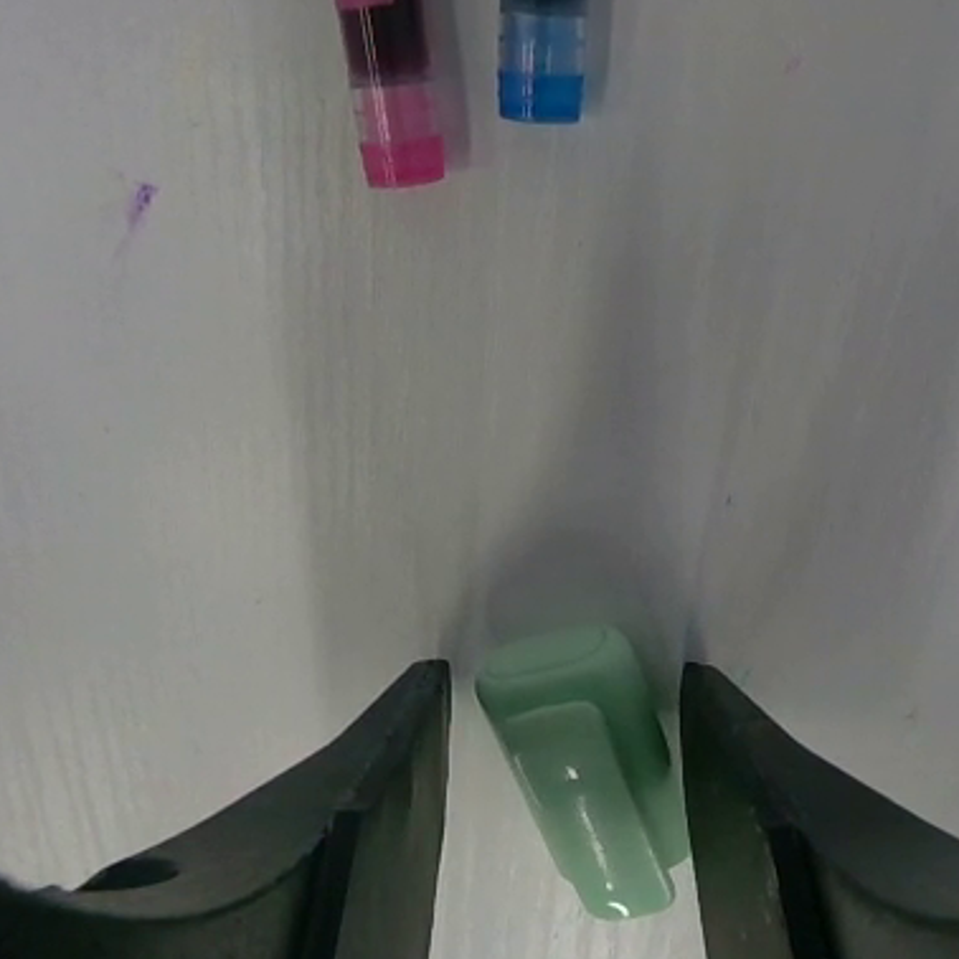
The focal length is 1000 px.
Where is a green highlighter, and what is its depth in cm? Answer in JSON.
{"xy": [569, 706], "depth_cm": 13.7}
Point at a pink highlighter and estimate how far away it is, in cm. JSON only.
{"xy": [409, 148], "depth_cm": 11.3}
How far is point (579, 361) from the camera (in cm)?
12.8
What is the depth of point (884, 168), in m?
0.113
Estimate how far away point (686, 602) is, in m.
0.143
